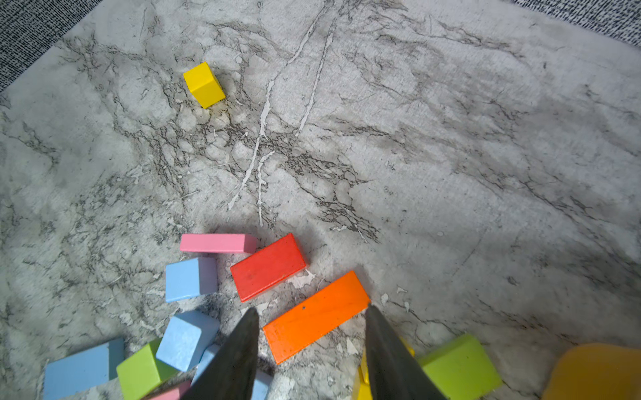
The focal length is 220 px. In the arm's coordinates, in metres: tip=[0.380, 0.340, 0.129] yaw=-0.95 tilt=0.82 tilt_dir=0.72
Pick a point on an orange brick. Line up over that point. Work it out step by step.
Orange brick: pixel (315, 317)
Spot straight below the gripper: (325, 302)
Error right in the picture ≈ -0.008 m
Error up in the picture ≈ -0.010 m
Picture right, in the arm's axes = (cos(yaw), sin(yaw)) = (cos(-0.95), sin(-0.95)) = (0.582, -0.813)
Picture up, in the arm's axes = (-sin(yaw), cos(yaw)) = (0.813, 0.582)
Move = error right × picture right + error up × picture up = -0.008 × (0.582, -0.813) + (-0.010) × (0.813, 0.582) = (-0.013, 0.001) m
New position = tip + move = (0.380, 0.340) + (-0.013, 0.001) = (0.367, 0.341) m
Distance to move = √((-0.013)² + 0.001²) = 0.013 m
Lined up already (within 0.02 m)? 0.013 < 0.02, so yes
